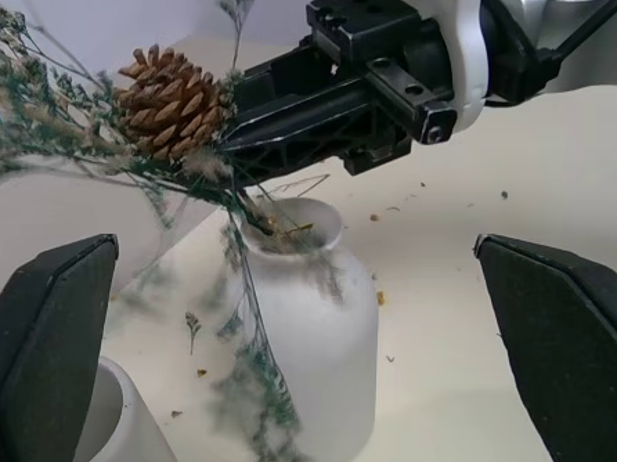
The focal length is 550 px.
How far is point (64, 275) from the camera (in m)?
0.079
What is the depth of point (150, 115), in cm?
18.0
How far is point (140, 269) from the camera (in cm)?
44.5
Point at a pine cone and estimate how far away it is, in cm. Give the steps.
Location: (173, 107)
Edge pixels: (123, 67), (209, 141)
Span in the image = sqrt((209 - 123)^2 + (141 - 67)^2) = 113 px
Real span: about 3.8 cm
Depth = focal length * real span / span in the image = 550 * 3.8 / 113 = 18.5 cm
